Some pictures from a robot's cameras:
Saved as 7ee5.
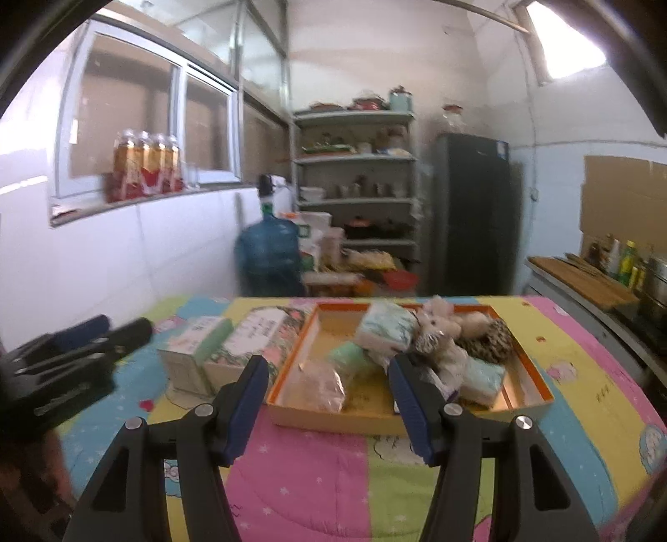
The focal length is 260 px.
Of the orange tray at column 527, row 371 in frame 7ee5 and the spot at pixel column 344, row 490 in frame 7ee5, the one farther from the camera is the orange tray at column 527, row 371 in frame 7ee5.
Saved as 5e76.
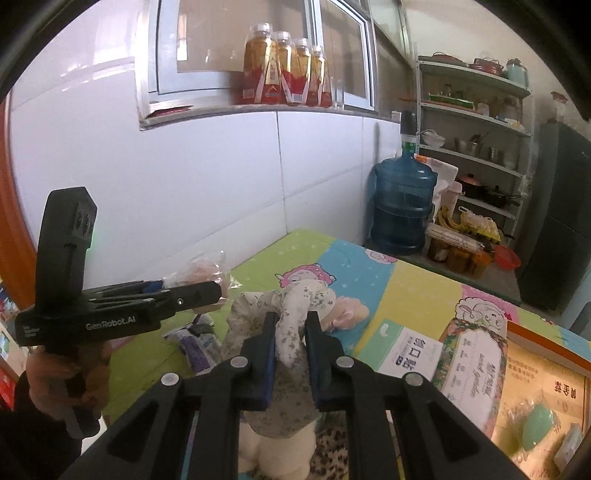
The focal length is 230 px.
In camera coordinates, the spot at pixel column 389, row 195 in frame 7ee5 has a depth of 2.121 m.
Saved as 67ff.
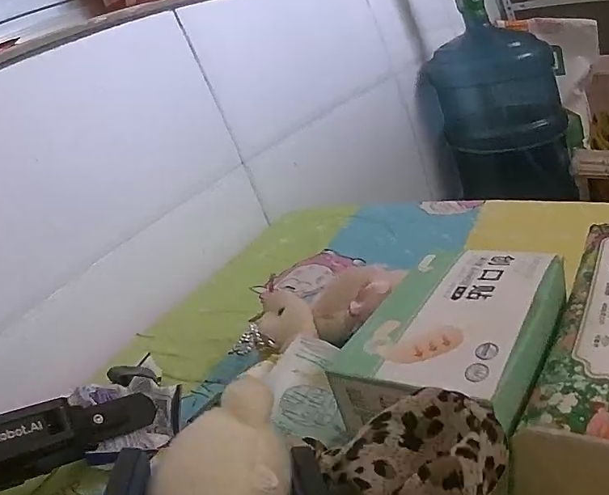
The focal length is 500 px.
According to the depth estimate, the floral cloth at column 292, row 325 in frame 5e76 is 0.104 m from the camera.
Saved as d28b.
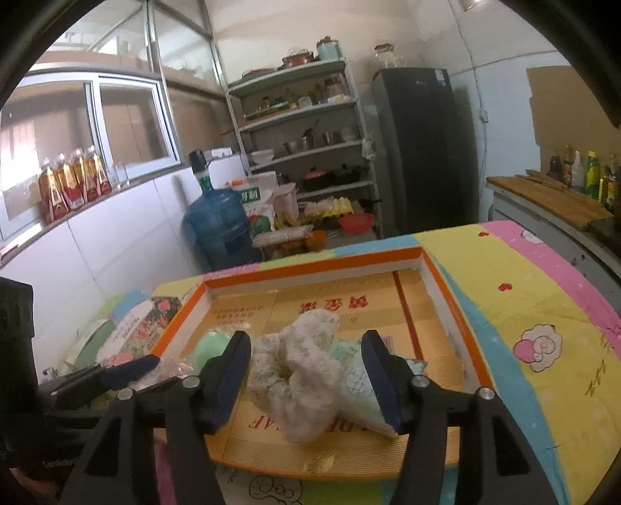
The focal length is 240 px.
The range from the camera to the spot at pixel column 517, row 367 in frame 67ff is 0.143 m.
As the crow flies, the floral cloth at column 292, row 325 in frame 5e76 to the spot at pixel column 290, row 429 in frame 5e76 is 0.057 m.
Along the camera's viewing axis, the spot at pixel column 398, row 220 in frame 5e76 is 0.868 m out.
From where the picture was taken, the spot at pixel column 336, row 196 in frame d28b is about 1.962 m away.
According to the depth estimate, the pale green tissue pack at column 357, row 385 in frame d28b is 0.133 m from the camera.
